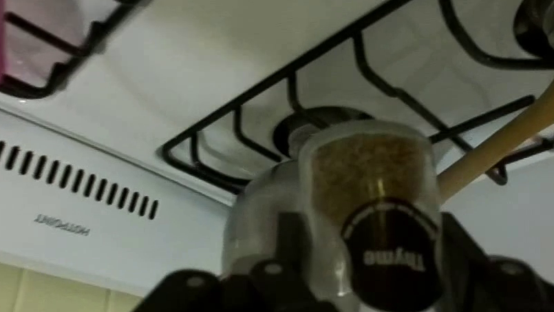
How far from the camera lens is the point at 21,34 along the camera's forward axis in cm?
31.9

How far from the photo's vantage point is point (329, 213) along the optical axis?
0.482 feet

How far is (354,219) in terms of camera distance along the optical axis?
14.2 centimetres

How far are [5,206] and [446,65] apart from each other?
0.34m

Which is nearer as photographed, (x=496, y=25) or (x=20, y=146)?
(x=496, y=25)

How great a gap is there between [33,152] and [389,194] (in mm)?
342

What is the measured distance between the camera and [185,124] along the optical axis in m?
0.40

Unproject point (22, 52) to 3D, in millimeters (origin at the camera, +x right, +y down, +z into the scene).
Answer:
(-168, -68, 335)

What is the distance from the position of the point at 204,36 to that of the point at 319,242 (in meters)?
0.21

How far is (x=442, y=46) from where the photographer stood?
0.32 m

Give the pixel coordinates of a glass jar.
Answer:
[375, 174]

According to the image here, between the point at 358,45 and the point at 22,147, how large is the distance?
0.881 ft

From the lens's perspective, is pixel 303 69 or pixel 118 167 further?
pixel 118 167

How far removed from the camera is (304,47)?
1.075ft

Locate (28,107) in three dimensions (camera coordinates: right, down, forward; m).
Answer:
(-0.192, -0.037, 0.389)

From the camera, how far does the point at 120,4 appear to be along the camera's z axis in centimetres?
29.8

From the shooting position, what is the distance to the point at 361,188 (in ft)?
0.48
